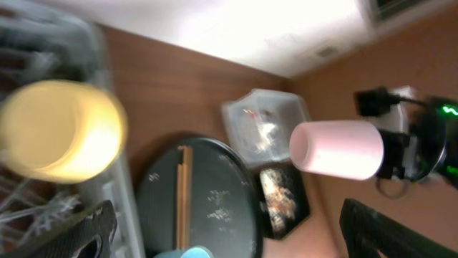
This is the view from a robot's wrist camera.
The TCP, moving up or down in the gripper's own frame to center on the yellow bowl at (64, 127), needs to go 2.7 cm down.
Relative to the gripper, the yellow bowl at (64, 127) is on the left.
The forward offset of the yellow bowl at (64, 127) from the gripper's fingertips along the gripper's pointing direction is 13.4 cm.
